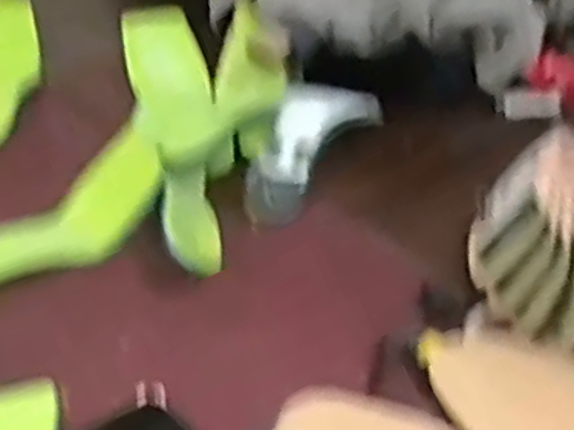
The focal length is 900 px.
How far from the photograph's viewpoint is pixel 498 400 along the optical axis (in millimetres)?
612

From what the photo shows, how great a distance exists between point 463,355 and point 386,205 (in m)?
0.216

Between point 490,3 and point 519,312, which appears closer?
point 519,312

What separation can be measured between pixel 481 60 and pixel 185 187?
348mm

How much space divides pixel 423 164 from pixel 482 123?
126mm

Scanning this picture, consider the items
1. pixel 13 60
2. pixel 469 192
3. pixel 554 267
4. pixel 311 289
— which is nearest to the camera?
pixel 554 267

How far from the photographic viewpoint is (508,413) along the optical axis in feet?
1.973

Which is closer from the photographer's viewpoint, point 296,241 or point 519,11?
point 296,241

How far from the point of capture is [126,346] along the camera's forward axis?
0.654 m

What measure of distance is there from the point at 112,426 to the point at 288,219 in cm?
29.1

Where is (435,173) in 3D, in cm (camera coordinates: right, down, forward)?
(14.3, -3.9, 87.6)

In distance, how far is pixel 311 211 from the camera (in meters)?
0.820

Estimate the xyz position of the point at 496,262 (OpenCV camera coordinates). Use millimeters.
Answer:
(158, 36, 682)

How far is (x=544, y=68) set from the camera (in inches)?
40.90

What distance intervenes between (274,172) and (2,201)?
0.252 m

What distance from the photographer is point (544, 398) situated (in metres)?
0.610

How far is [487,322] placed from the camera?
0.690 meters

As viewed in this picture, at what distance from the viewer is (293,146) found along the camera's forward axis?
85.5 cm

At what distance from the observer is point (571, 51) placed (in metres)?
1.056

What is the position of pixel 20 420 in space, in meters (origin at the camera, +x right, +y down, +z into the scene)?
(-0.172, 0.132, 0.569)

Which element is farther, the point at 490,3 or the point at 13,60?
the point at 13,60

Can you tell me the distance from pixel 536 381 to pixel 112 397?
0.965 ft

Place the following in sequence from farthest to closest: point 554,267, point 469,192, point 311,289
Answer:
point 469,192
point 311,289
point 554,267
